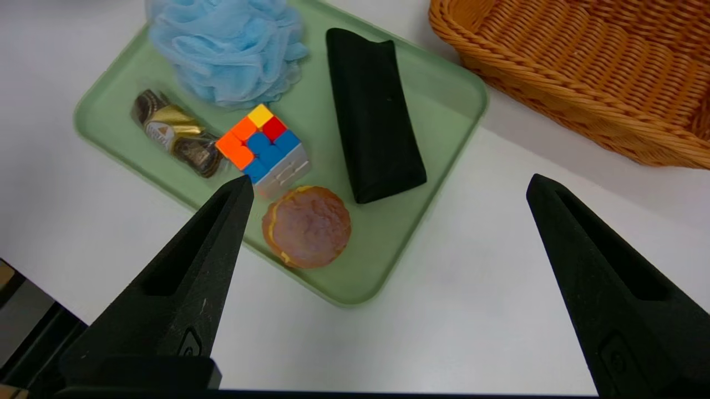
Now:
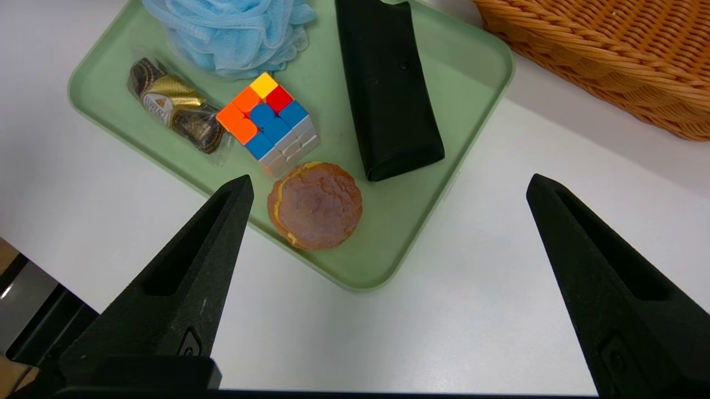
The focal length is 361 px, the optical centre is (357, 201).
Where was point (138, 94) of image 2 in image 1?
[142, 122]
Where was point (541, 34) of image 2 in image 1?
[508, 72]
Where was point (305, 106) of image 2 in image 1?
[298, 135]
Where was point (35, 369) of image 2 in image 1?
[25, 391]
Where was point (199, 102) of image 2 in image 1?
[199, 130]
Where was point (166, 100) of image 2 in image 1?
[168, 128]
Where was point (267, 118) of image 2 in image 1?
[262, 146]
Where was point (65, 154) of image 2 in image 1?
[68, 178]
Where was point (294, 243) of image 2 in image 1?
[287, 261]
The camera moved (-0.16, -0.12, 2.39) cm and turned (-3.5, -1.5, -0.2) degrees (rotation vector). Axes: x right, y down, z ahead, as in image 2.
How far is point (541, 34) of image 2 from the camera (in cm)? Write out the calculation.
In image 1: (508, 72)
Lens distortion: small
Corrected for the turn = (508, 72) rotated by (3.5, 1.5, 0.2) degrees = (524, 45)
Shift in x = 524 − 541 = -17 px
Pixels from centre = 524 − 357 = 167 px
Depth = (focal length × move right − pixels from centre × move ahead) / shift = (361 × (-0.16) − 167 × 2.39) / (-17) = (-57.76 − 399.13) / (-17) = -456.89 / (-17) = 26.9 cm
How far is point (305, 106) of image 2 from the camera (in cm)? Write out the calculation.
In image 1: (298, 135)
Lens distortion: small
Corrected for the turn = (298, 135) rotated by (3.5, 1.5, 0.2) degrees = (307, 112)
Shift in y = 112 − 106 = 6 px, too small to triangulate
Depth ≈ 34.7 cm
